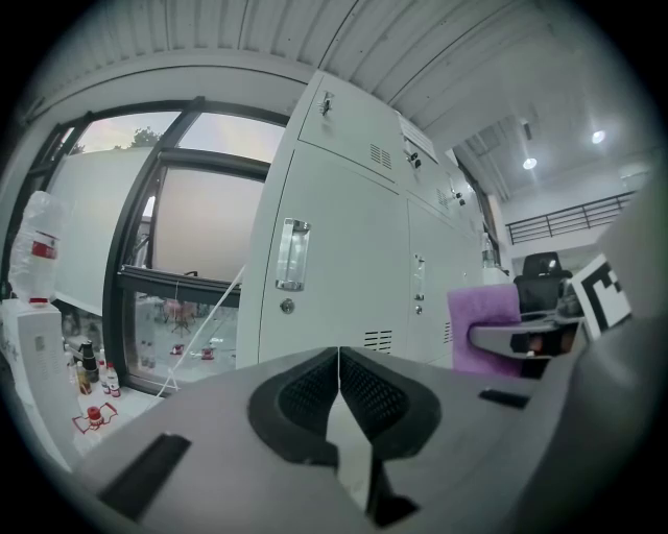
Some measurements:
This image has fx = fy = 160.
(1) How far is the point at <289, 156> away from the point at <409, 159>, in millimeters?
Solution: Approximately 393 mm.
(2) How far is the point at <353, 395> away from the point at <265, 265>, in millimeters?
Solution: Approximately 186 mm.
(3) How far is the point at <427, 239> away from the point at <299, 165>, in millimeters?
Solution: Approximately 358 mm.
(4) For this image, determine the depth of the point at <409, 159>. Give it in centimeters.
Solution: Roughly 41.8 cm from the viewpoint.
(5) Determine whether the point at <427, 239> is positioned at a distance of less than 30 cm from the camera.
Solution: no
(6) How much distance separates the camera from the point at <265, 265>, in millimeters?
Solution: It's roughly 208 mm from the lens.
